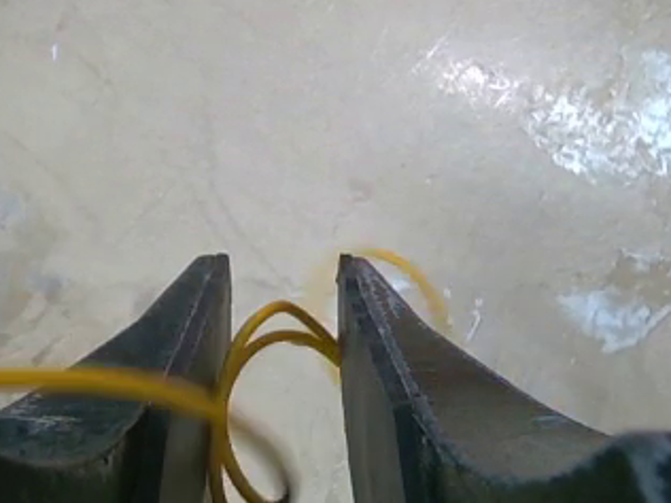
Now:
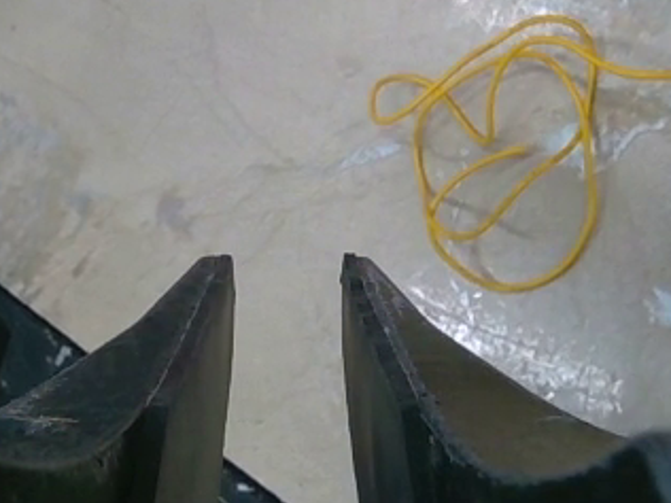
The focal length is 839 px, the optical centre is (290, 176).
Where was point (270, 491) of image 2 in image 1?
out of view
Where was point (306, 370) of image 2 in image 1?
out of view
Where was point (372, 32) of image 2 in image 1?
[387, 157]
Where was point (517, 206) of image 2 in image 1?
[532, 370]
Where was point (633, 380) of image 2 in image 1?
out of view
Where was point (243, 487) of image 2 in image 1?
out of view
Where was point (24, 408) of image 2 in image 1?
on the gripper
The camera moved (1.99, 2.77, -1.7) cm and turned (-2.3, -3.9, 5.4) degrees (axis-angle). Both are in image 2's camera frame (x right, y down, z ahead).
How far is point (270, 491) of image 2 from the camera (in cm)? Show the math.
Match in image 1: out of view, so can't triangulate
Depth by eye ≈ 28.1 cm
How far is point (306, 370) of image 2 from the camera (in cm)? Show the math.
Match in image 1: out of view, so can't triangulate
Depth by eye ≈ 27.8 cm
